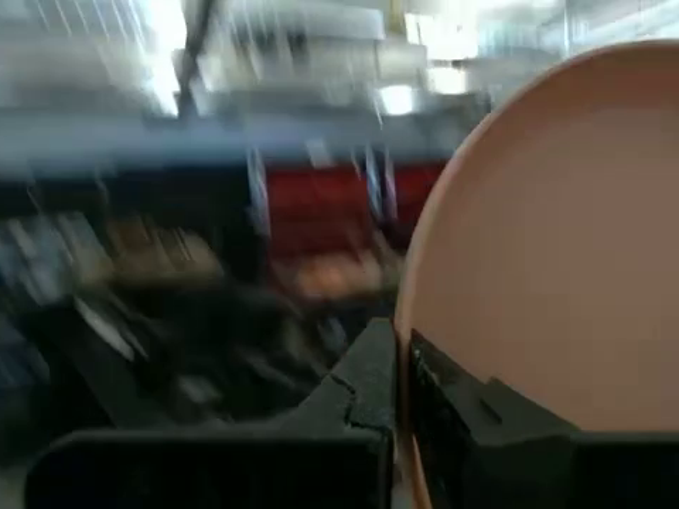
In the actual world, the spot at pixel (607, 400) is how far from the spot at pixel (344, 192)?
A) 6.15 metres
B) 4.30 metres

B

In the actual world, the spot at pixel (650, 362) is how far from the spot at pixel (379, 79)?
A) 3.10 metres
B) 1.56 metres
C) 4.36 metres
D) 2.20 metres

C

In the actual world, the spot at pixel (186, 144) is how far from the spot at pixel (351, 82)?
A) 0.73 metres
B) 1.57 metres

B

